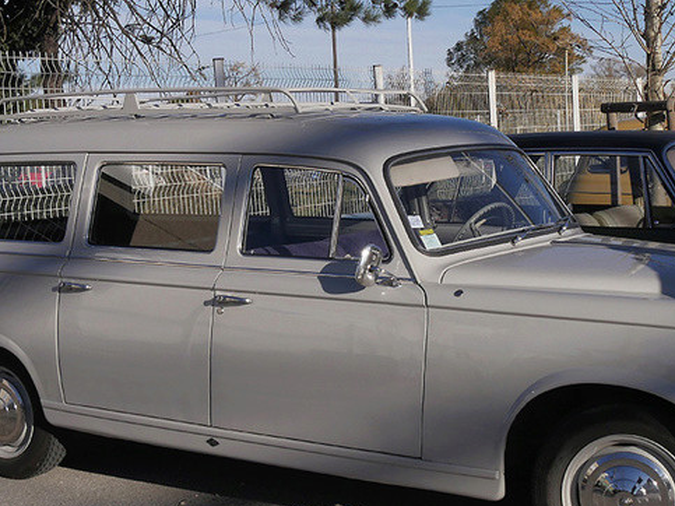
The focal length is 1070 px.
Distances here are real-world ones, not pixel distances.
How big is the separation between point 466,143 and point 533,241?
23.4 inches

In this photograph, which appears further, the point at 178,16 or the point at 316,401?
the point at 178,16

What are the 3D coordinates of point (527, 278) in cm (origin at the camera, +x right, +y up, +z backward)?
(78, -11, -437)

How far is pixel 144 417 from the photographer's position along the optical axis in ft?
16.9

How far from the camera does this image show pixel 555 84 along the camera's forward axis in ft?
48.3

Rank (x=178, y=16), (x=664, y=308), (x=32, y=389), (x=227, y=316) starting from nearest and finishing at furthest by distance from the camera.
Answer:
(x=664, y=308), (x=227, y=316), (x=32, y=389), (x=178, y=16)

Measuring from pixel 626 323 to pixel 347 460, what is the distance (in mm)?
1365

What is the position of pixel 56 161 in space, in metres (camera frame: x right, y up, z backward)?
(-1.46, 0.47, -5.66)

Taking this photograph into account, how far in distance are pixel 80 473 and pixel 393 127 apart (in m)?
2.69

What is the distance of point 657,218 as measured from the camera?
6901mm

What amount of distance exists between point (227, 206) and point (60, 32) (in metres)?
7.86

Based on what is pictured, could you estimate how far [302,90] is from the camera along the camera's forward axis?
558 cm

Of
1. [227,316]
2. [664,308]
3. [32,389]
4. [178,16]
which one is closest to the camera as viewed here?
[664,308]

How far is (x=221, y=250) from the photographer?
4.97 metres

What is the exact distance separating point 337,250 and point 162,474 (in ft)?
6.51

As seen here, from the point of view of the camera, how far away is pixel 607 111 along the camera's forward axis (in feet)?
30.8

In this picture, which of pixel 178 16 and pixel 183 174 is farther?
pixel 178 16

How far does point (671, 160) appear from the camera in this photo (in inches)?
274

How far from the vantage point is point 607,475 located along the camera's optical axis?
4049 mm

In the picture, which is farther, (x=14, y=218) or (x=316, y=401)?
(x=14, y=218)

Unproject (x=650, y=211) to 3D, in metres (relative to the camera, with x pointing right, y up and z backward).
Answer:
(2.05, 0.27, -6.94)

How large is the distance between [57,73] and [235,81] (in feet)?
6.59

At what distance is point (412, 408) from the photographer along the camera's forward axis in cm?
438
